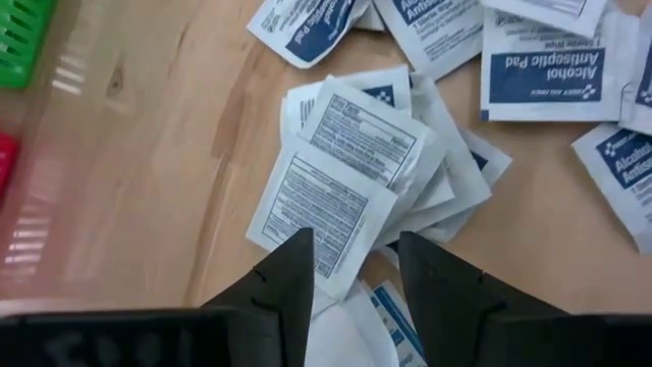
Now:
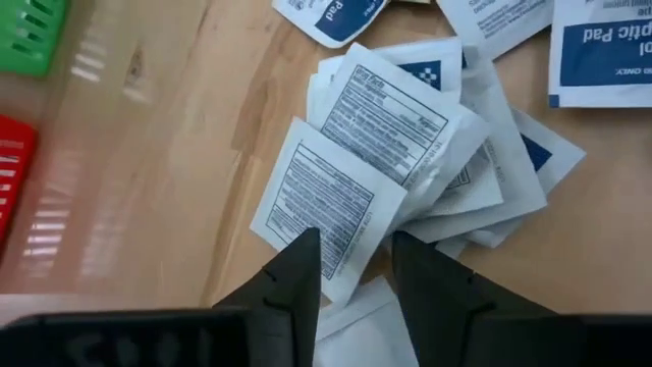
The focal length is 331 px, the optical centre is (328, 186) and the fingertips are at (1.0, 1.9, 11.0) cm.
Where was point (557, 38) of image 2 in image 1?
[486, 63]
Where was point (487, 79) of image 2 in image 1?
[431, 96]
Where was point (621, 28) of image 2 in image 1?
[534, 57]
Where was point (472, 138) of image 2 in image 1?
[436, 152]
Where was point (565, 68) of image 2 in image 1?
[493, 88]
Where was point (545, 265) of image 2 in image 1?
[489, 254]
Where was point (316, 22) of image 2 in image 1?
[286, 44]
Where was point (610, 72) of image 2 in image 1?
[526, 92]
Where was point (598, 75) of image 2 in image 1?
[517, 95]
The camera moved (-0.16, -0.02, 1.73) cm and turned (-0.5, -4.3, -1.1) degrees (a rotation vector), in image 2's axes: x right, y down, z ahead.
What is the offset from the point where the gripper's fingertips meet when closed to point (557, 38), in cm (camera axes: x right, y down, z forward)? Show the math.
In image 1: (486, 63)
Lens distortion: small
Corrected for the turn = (486, 63) rotated by (0.5, 4.3, 1.1) degrees = (521, 58)
Shift in x = 521 − 557 = -36 px
Pixels from centre = 521 − 328 = 193 px
Depth = (focal length × move right − pixels from centre × move ahead) ÷ shift = (331 × (-0.16) − 193 × 1.73) ÷ (-36) = (-52.96 − 333.89) ÷ (-36) = -386.85 ÷ (-36) = 10.7 cm
Right of the camera = (x − centre x) × depth ÷ focal length = (557 − 328) × 10.7 ÷ 331 = 7.4 cm
Down from the camera = (y − centre y) × depth ÷ focal length = (38 − 186) × 10.7 ÷ 331 = -4.8 cm
From the fingertips = (right, down, depth) − fingertips = (7.4, -4.8, 10.7) − (1.0, 1.9, 11.0) = (6.4, -6.7, -0.3) cm
Is that point where the fingertips would close? no
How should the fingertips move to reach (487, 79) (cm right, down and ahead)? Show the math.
In image 1: (431, 96)
Lens distortion: small
Corrected for the turn = (431, 96) rotated by (0.5, 4.3, 1.1) degrees = (461, 93)
Shift in x = 461 − 487 = -26 px
Pixels from centre = 461 − 328 = 133 px
Depth = (focal length × move right − pixels from centre × move ahead) ÷ shift = (331 × (-0.16) − 133 × 1.73) ÷ (-26) = (-52.96 − 230.09) ÷ (-26) = -283.05 ÷ (-26) = 10.9 cm
Right of the camera = (x − centre x) × depth ÷ focal length = (487 − 328) × 10.9 ÷ 331 = 5.2 cm
Down from the camera = (y − centre y) × depth ÷ focal length = (79 − 186) × 10.9 ÷ 331 = -3.5 cm
From the fingertips = (right, down, depth) − fingertips = (5.2, -3.5, 10.9) − (1.0, 1.9, 11.0) = (4.2, -5.4, -0.1) cm
Is that point where the fingertips would close? no
